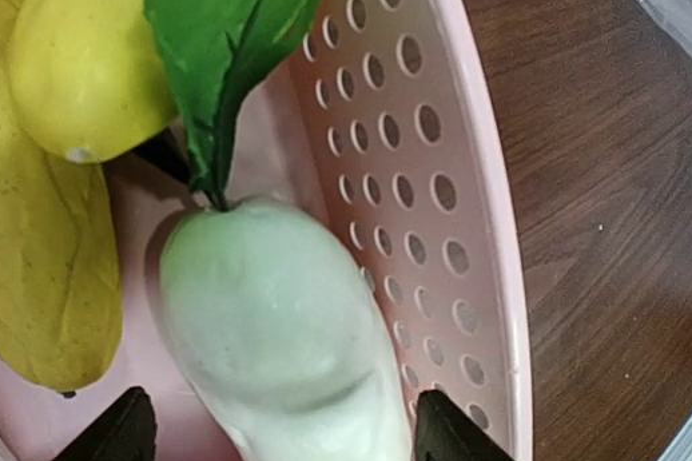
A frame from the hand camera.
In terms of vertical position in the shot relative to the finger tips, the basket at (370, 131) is further up.
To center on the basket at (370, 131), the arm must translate right.
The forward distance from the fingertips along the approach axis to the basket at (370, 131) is 4.6cm.
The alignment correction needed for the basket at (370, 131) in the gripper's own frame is 2.2cm to the right and 5.1cm up.
